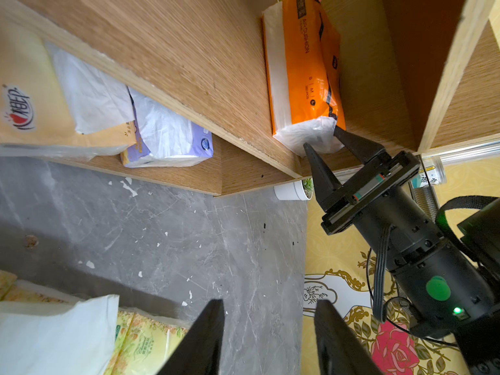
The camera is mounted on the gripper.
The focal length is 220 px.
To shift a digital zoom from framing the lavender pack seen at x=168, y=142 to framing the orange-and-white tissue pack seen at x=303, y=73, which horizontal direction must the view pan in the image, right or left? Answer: right
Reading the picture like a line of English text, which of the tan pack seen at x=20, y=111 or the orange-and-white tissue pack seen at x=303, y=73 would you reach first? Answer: the tan pack
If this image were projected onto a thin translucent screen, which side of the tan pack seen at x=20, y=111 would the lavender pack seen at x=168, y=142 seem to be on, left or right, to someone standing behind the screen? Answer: left
